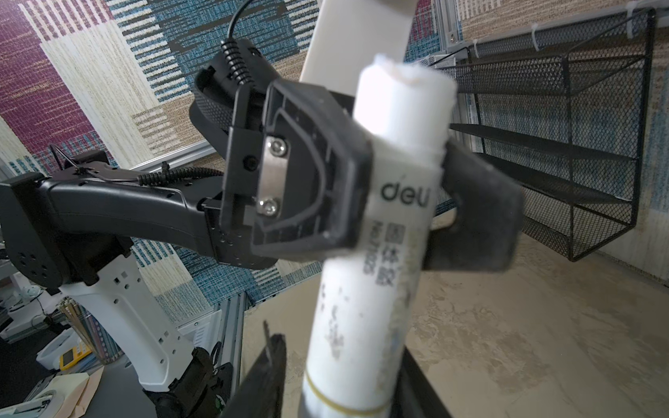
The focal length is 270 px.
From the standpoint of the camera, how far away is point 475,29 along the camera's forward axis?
585mm

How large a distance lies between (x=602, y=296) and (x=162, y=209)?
0.636 meters

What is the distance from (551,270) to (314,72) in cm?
59.7

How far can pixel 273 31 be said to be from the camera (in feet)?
1.884

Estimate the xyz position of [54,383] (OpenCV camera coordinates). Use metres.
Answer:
(-0.700, 0.407, 0.682)

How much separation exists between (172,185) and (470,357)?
0.476 m

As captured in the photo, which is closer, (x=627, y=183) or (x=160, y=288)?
(x=627, y=183)

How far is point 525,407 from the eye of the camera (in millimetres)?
361

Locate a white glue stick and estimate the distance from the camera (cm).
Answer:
(387, 252), 5.8 cm

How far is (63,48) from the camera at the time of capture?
50.0 cm

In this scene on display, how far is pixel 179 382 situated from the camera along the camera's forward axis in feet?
1.376

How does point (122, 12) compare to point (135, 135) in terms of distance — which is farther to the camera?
point (135, 135)

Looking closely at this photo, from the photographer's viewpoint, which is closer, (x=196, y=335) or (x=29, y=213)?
(x=29, y=213)

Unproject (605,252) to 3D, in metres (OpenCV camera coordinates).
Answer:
(0.513, 0.076, 0.507)

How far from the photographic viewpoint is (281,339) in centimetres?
8.9

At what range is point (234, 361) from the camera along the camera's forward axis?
1.923 ft

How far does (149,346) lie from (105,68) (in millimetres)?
508

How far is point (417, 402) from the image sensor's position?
6.5 cm
